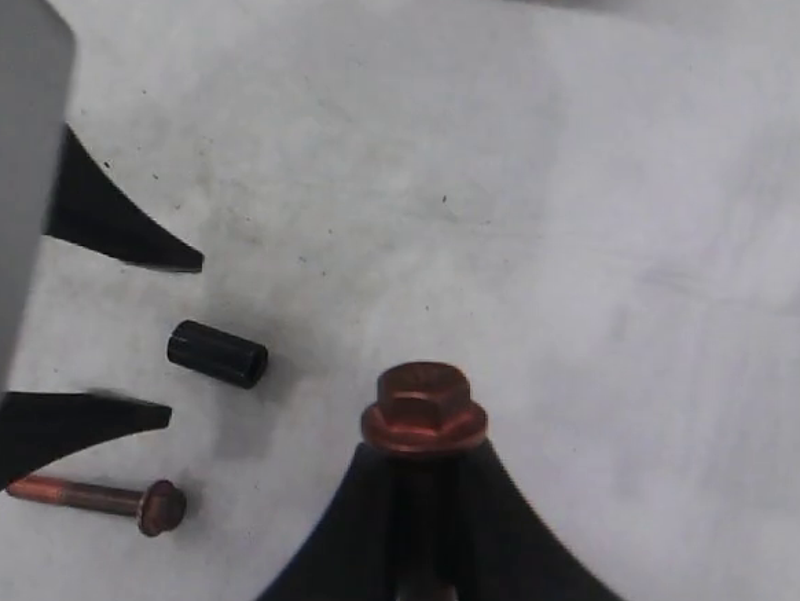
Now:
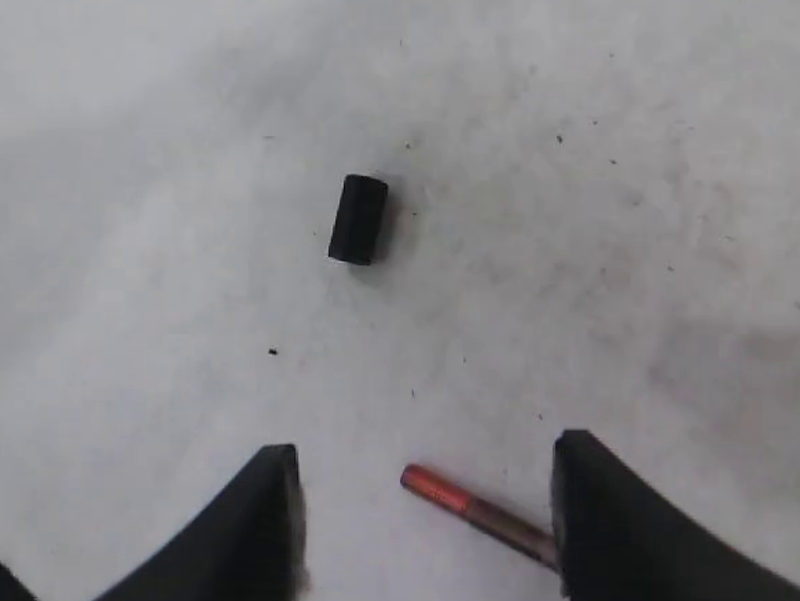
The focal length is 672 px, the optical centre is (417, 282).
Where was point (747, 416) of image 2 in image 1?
[292, 365]
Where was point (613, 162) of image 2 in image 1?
[163, 175]
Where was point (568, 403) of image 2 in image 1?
[152, 393]
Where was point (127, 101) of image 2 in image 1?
out of view
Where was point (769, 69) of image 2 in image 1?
[270, 83]
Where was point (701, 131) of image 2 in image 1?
[227, 139]
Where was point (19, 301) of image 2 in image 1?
out of view
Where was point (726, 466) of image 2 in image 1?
[283, 412]
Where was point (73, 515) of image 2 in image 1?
out of view
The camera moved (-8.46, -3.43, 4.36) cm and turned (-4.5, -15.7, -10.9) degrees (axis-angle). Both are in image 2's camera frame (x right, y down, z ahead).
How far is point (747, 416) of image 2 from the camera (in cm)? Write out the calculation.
Match in image 1: (292, 365)
Lens distortion: small
Without the rotation = (292, 365) rotated by (4.5, 15.7, 10.9) degrees = (469, 304)
Shift in x = 469 - 747 = -278 px
Pixels from centre = 469 - 417 = 52 px
Depth = (focal length × move right - pixels from centre × move ahead) / shift = (672 × (-8.46) - 52 × 4.36) / (-278) = (-5685.12 - 226.72) / (-278) = -5911.84 / (-278) = 21.3 cm
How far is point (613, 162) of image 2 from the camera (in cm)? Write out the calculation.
Match in image 1: (163, 175)
Lens distortion: small
Without the rotation = (163, 175) rotated by (4.5, 15.7, 10.9) degrees = (383, 100)
Shift in x = 383 - 613 = -230 px
Pixels from centre = 383 - 417 = -34 px
Depth = (focal length × move right - pixels from centre × move ahead) / shift = (672 × (-8.46) - (-34) × 4.36) / (-230) = (-5685.12 - (-148.24)) / (-230) = -5536.88 / (-230) = 24.1 cm
